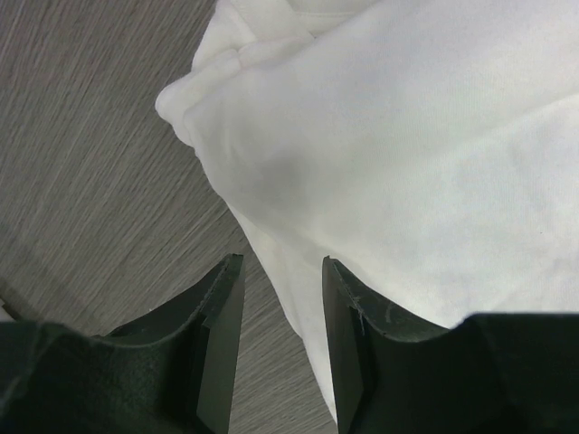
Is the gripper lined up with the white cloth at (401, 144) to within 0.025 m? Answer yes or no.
no
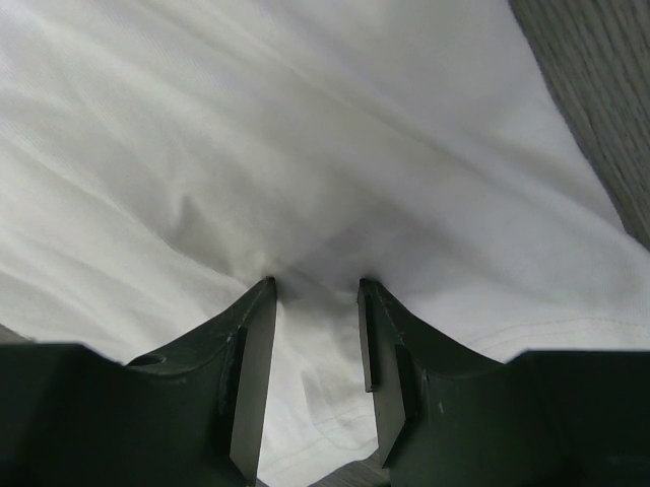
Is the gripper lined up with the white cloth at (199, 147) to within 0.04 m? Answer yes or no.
no
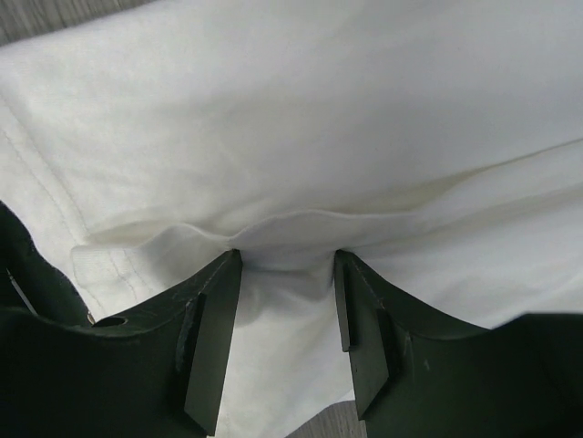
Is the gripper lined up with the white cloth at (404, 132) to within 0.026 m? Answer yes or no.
no
